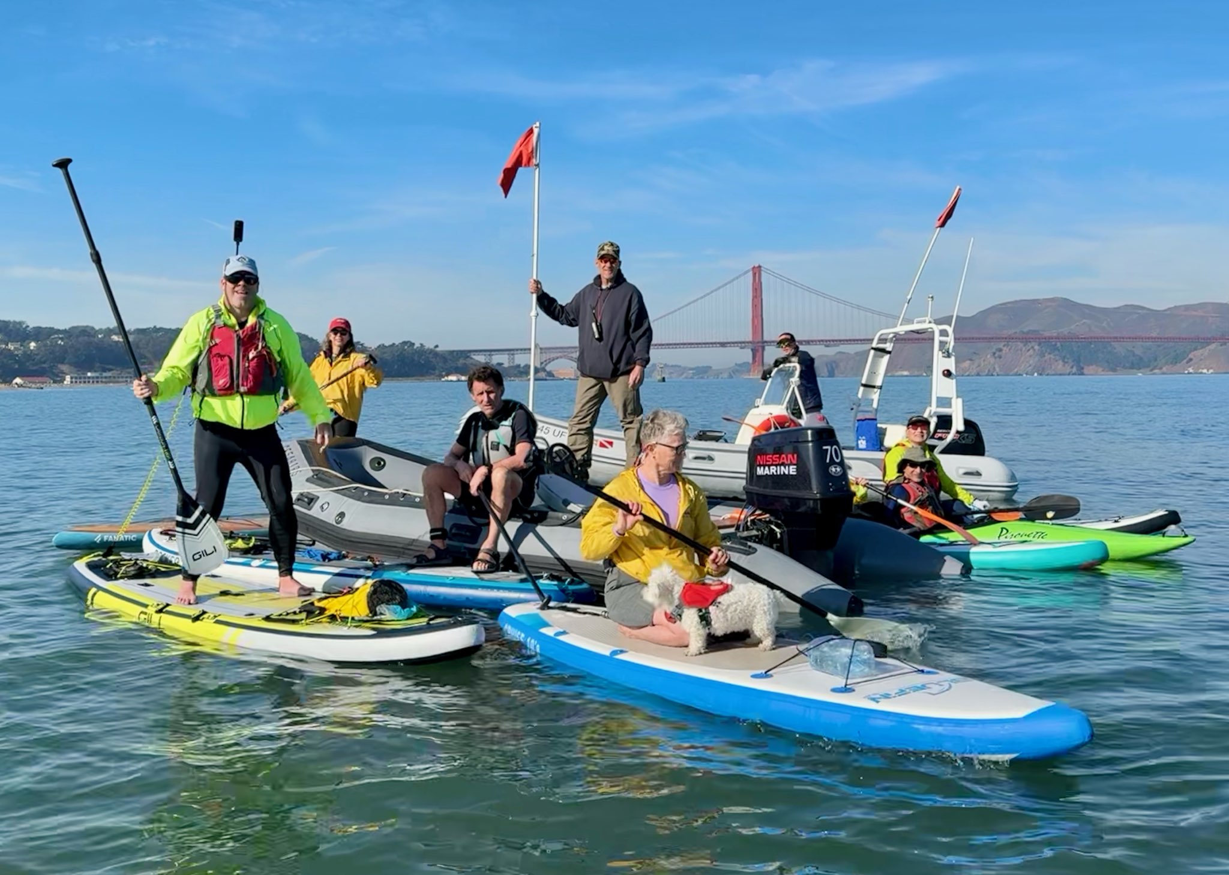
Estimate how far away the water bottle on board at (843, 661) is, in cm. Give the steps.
Edges: (803, 651), (883, 665)
True span ≈ 39.0 cm
Apparent span = √((883 − 803)² + (665 − 651)²) = 81 px
Focal length ≈ 1070 px
Distance from the camera = focal length × true span ÷ apparent span = 1070 × 39.0 ÷ 81 = 515.2 cm
